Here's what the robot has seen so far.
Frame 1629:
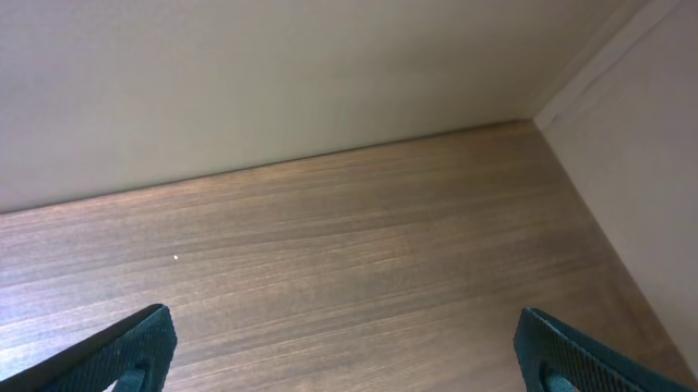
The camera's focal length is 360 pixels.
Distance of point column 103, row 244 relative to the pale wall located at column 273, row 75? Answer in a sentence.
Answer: As the crow flies, the pale wall located at column 273, row 75 to point column 103, row 244 is 0.301 meters.
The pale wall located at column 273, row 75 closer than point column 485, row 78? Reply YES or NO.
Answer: YES
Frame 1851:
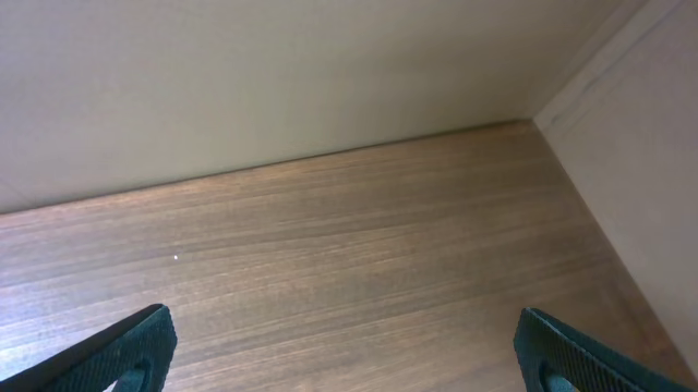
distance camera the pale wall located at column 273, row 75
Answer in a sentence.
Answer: The pale wall located at column 273, row 75 sits 0.370 meters from the camera.
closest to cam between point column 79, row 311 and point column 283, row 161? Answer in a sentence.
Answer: Of the two, point column 79, row 311 and point column 283, row 161, the one nearest the camera is point column 79, row 311.
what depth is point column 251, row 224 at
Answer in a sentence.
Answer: In camera coordinates, point column 251, row 224 has a depth of 0.475 meters.
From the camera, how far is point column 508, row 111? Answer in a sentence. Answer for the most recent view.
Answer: The camera depth at point column 508, row 111 is 0.589 meters.
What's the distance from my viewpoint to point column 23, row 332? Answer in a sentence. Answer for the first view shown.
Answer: Measured from the camera, point column 23, row 332 is 0.383 meters away.
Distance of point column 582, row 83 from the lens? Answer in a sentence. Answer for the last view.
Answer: The distance from the camera to point column 582, row 83 is 0.539 meters.
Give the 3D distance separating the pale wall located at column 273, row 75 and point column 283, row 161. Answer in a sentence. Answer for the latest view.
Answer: The pale wall located at column 273, row 75 and point column 283, row 161 are 0.173 meters apart.
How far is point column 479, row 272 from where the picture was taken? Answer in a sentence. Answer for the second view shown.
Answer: The distance from the camera to point column 479, row 272 is 0.489 meters.
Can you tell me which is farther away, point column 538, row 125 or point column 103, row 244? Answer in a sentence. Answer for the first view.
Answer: In terms of distance to the camera, between point column 538, row 125 and point column 103, row 244 the larger belongs to point column 538, row 125.
